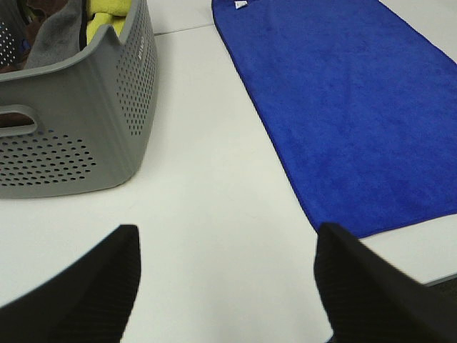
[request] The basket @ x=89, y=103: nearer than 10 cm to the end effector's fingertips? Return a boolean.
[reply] false
